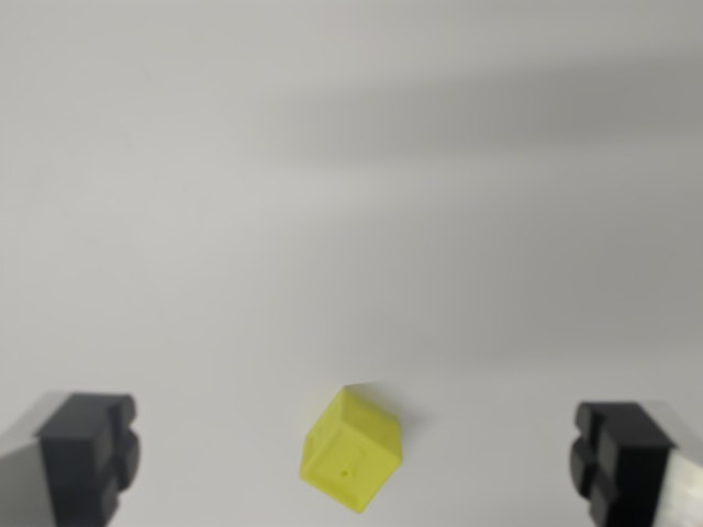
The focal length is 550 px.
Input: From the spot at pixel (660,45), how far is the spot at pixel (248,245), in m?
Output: ~0.321 m
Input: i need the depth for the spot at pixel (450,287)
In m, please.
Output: ~0.425 m
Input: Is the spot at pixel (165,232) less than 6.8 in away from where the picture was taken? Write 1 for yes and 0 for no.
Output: 0
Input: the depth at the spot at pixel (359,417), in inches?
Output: ~16.3 in
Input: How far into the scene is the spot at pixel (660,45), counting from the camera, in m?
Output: ~0.385 m
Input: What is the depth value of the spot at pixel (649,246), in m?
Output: ~0.419 m
